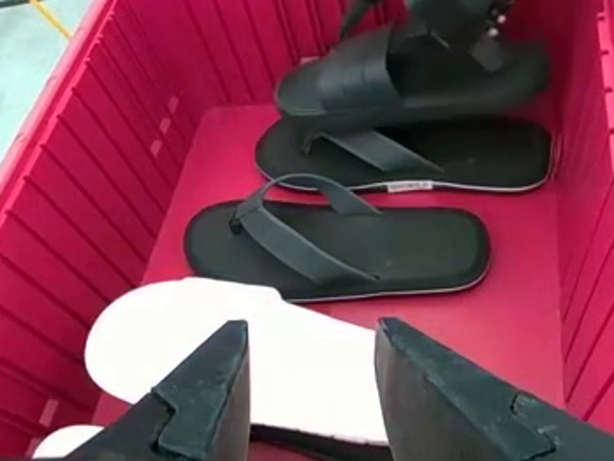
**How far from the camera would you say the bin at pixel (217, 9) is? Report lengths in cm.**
57.8 cm

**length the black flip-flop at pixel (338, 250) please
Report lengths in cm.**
29.3 cm

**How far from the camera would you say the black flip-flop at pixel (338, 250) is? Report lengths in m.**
0.534 m

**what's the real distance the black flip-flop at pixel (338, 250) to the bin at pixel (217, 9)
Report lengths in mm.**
274 mm

